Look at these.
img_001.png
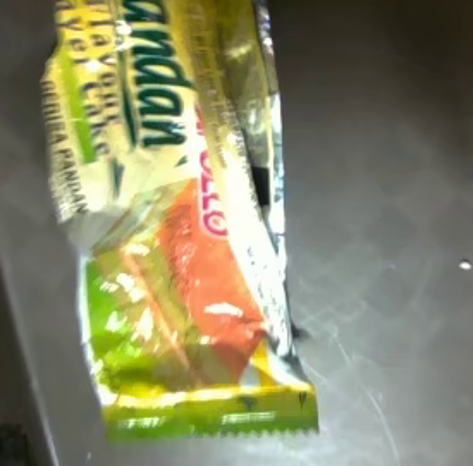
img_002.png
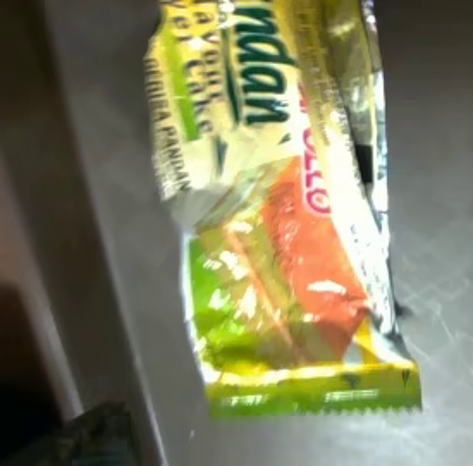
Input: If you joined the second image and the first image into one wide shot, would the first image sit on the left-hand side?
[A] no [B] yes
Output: [A]
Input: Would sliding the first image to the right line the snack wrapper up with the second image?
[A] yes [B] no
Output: [A]
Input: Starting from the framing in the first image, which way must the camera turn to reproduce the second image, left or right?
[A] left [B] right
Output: [A]
